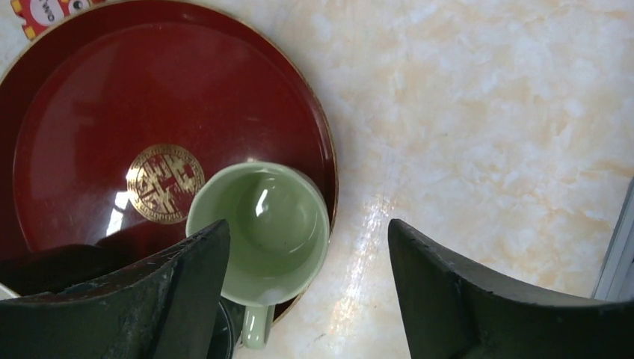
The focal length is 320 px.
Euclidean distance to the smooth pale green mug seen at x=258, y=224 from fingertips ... 13.8 centimeters
